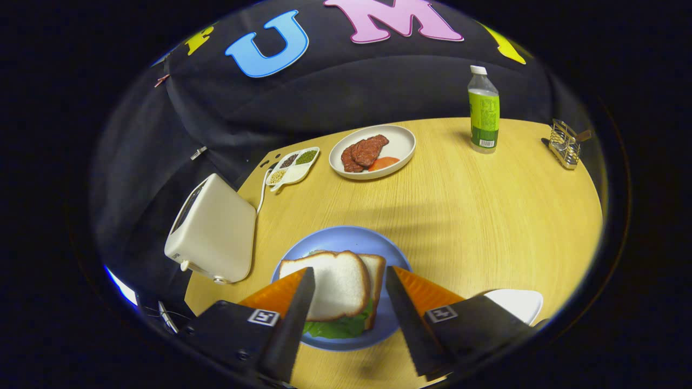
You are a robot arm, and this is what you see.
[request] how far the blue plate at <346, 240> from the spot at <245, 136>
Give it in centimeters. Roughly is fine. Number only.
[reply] 77
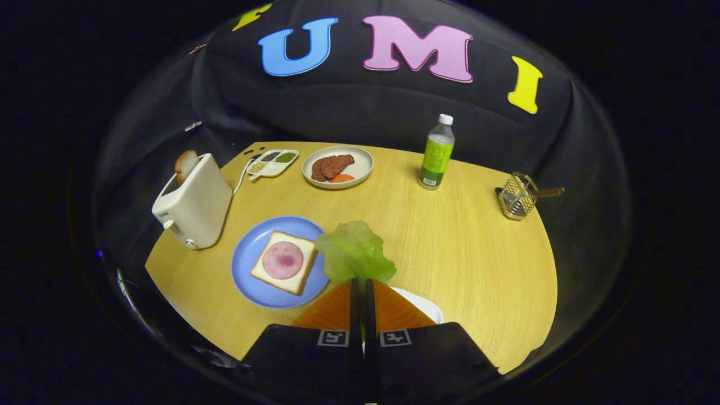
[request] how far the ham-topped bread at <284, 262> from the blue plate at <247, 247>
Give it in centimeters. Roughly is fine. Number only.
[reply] 9
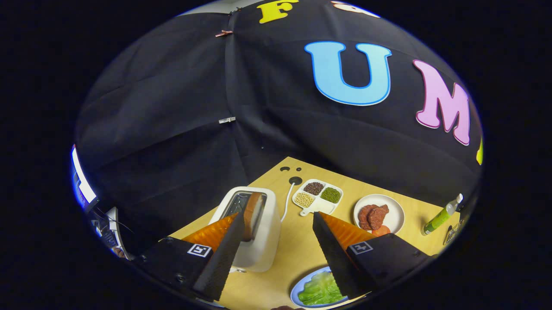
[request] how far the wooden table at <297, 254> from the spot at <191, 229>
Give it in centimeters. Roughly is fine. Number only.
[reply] 35
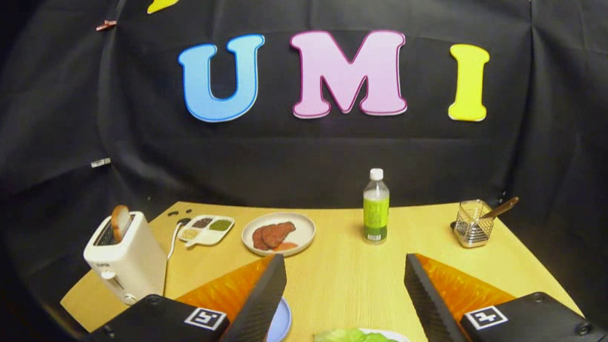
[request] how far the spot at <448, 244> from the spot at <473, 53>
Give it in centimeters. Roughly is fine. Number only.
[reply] 71
